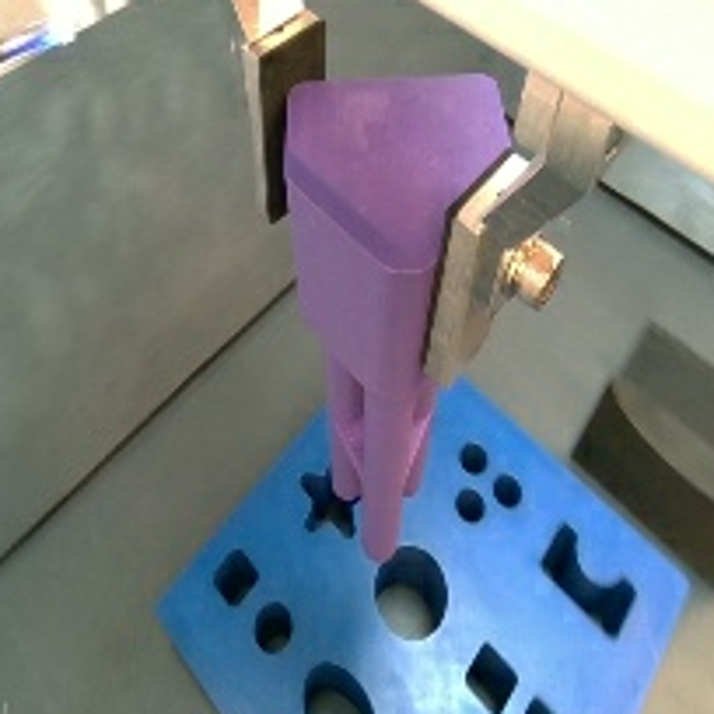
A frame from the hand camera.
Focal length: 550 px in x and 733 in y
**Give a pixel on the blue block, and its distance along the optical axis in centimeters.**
(470, 610), 31.7 cm

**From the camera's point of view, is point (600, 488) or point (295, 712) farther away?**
Point (600, 488)

